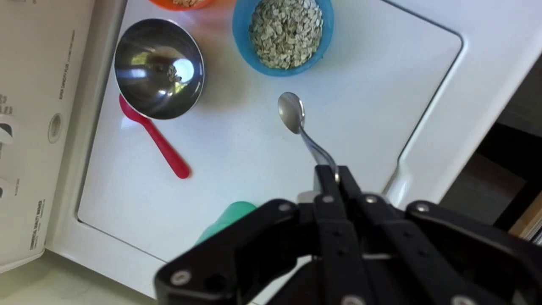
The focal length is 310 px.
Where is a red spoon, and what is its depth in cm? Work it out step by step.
Location: (165, 148)
Edge pixels: (119, 95), (188, 177)
Size in the image = √((188 − 119)² + (177 − 95)²) = 107 px
True size ≈ 15.4 cm
Distance = focal length × true size / size in the image = 310 × 15.4 / 107 = 44.6 cm
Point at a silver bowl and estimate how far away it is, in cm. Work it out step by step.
Location: (137, 95)
Edge pixels: (151, 19), (167, 119)
Size in the image = √((167 − 151)² + (119 − 19)²) = 101 px
True size ≈ 12.1 cm
Distance = focal length × true size / size in the image = 310 × 12.1 / 101 = 37.1 cm
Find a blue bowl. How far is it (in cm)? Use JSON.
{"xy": [239, 40], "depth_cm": 38.4}
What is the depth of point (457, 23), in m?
0.380
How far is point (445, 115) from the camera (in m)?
0.407
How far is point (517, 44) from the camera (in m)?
0.375
